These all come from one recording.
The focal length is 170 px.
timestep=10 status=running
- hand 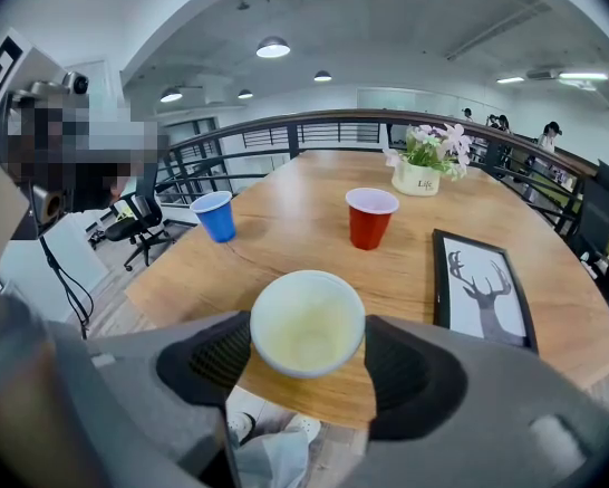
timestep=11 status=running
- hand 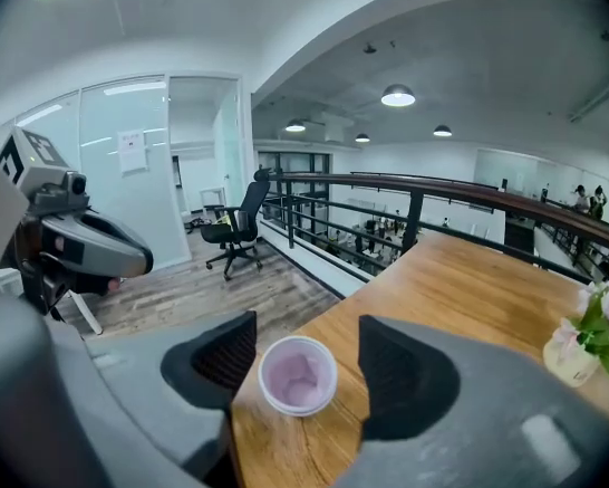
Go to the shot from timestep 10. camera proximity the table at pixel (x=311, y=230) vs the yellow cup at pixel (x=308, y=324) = yellow cup
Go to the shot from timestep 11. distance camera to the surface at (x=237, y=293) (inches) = 59.8
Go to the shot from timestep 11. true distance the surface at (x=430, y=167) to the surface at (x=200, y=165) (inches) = 269.1
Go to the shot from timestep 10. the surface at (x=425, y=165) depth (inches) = 12.9
